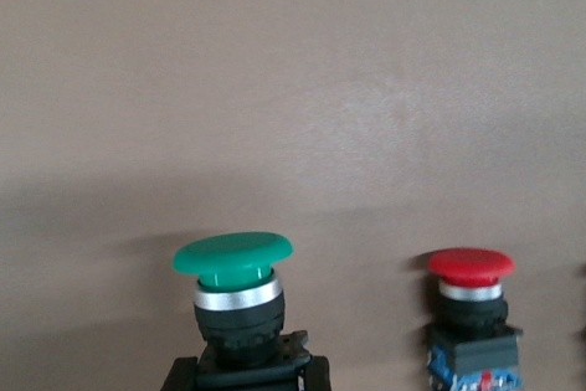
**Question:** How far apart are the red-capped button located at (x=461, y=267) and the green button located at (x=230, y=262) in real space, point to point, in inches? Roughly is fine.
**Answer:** Straight line: 5in.

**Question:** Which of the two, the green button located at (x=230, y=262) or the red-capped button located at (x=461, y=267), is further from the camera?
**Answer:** It would be the red-capped button.

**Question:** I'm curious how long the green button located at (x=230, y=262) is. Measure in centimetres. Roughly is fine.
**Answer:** 4cm or so.

